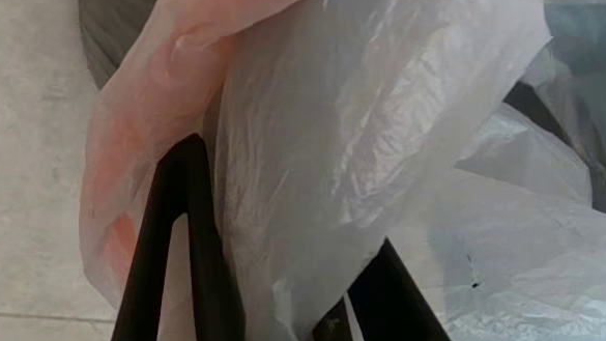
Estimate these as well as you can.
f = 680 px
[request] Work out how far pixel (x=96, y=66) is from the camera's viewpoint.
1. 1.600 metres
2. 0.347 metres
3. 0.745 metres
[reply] 2
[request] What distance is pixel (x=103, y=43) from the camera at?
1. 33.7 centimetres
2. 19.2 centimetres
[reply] 1
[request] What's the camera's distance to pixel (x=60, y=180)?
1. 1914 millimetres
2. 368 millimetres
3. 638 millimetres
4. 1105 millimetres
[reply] 2
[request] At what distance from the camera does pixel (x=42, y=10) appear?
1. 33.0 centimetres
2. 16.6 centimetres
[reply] 1
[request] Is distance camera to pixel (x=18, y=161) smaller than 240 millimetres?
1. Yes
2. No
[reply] 2
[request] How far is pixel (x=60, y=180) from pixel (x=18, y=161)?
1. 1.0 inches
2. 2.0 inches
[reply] 1
